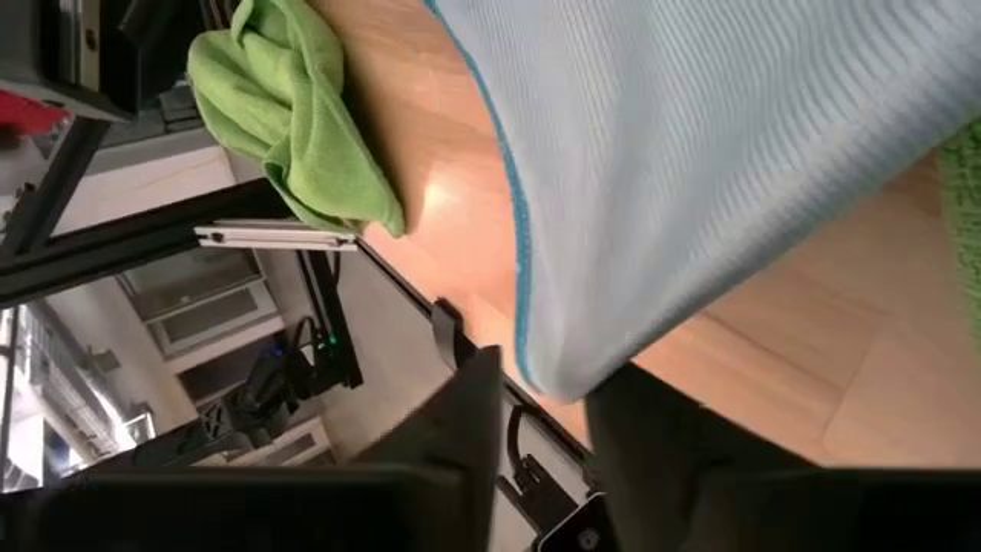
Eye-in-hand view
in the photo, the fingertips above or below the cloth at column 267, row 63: below
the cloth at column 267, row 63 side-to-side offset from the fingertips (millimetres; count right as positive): -164
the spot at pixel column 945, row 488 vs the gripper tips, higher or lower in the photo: lower
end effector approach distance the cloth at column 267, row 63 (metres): 0.266
